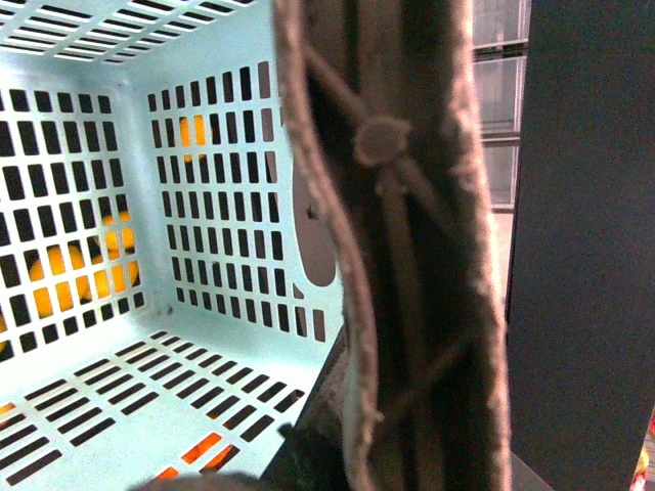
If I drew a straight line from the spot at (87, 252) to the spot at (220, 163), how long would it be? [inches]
4.7 inches
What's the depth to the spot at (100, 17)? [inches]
8.2 inches
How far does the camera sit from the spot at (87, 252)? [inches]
11.7 inches
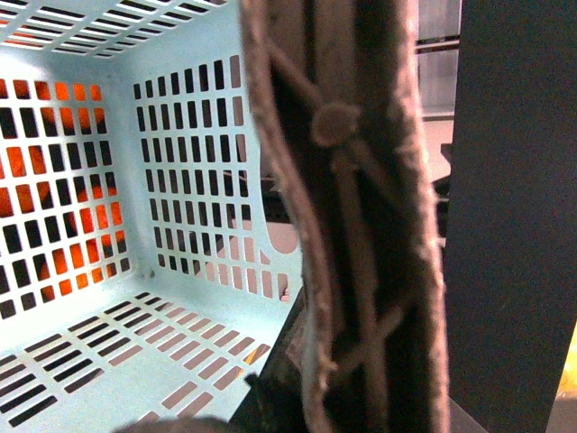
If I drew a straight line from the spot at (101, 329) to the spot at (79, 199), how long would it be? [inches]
4.3 inches
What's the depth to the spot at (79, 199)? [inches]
11.6 inches
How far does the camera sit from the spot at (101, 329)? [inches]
11.4 inches
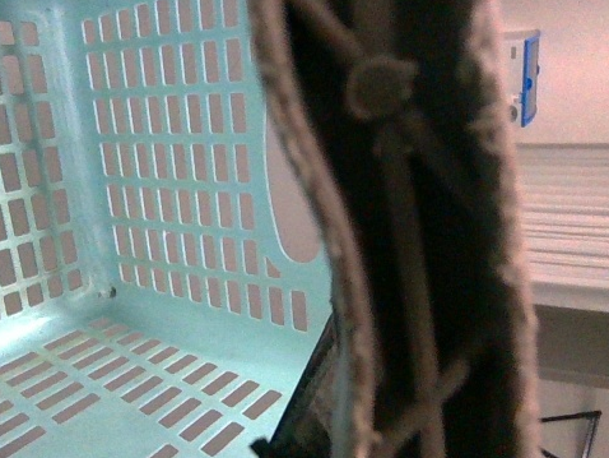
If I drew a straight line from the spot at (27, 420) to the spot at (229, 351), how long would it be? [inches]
4.2 inches
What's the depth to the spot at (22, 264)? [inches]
12.1 inches
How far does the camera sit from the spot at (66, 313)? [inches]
13.0 inches
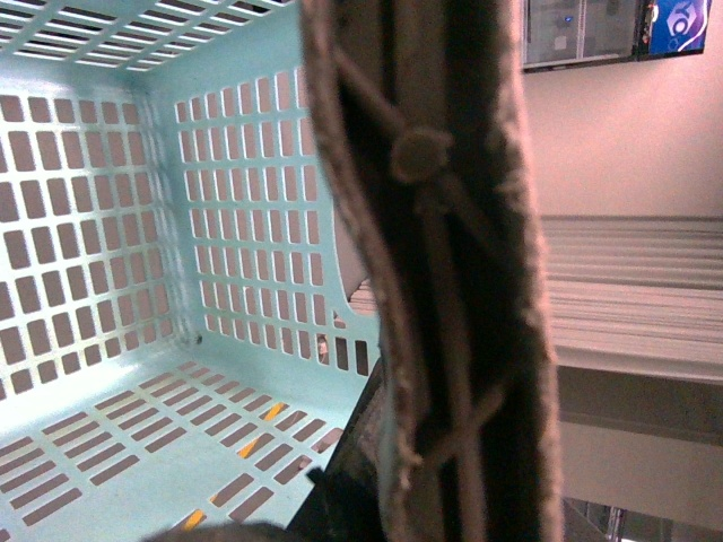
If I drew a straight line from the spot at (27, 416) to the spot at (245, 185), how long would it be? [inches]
7.6 inches
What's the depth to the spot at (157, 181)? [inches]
12.2 inches
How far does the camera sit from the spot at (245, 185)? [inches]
11.2 inches
